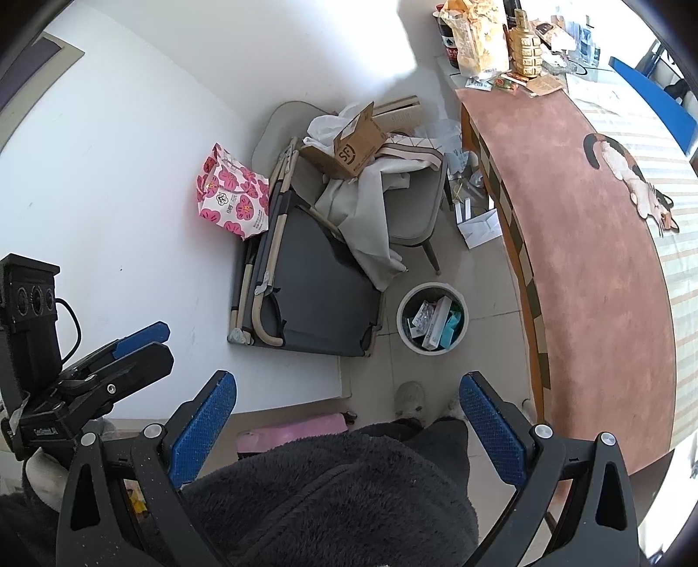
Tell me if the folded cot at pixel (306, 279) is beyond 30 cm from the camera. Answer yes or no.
Yes.

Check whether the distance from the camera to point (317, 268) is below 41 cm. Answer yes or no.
No.

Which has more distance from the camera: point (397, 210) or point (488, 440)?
Point (397, 210).

